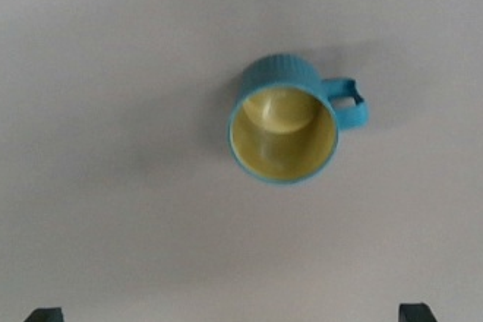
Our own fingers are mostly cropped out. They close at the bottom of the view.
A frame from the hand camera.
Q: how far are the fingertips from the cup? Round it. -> 35 centimetres
